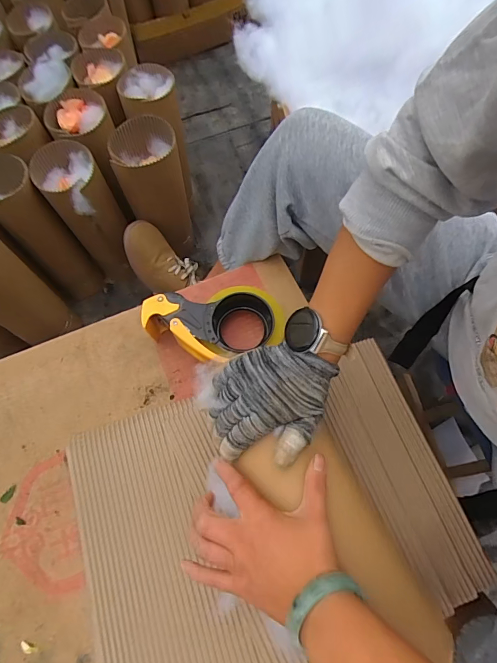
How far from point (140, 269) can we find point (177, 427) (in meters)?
0.324

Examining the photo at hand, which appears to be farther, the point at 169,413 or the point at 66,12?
the point at 66,12

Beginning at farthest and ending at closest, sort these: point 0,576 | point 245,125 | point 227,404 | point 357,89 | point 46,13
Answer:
point 245,125 → point 46,13 → point 357,89 → point 0,576 → point 227,404

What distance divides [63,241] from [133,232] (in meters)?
0.131

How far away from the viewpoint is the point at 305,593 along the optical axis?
257 mm

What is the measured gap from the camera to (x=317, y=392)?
1.147 feet

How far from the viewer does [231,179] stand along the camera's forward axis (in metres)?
0.900

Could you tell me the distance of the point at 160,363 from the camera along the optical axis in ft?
1.627

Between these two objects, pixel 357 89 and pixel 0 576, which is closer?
pixel 0 576

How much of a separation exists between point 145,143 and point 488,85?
52.1 centimetres

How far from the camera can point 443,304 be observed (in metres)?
0.422

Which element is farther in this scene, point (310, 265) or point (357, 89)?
point (310, 265)

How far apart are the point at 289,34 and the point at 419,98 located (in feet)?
1.370

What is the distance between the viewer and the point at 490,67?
0.697 ft

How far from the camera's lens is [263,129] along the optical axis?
975 mm

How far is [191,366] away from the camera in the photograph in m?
0.496

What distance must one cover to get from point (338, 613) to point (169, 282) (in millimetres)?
542

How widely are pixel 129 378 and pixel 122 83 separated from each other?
498 mm

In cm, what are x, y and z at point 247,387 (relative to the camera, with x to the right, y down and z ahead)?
(-0.1, 5.1, 34.6)

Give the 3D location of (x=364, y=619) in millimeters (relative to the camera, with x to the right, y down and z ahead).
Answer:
(73, 181, 237)

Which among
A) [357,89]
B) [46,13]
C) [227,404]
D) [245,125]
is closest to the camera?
[227,404]

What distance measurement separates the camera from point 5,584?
0.397 meters

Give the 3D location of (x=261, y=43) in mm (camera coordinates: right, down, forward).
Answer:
(20, -443, 580)
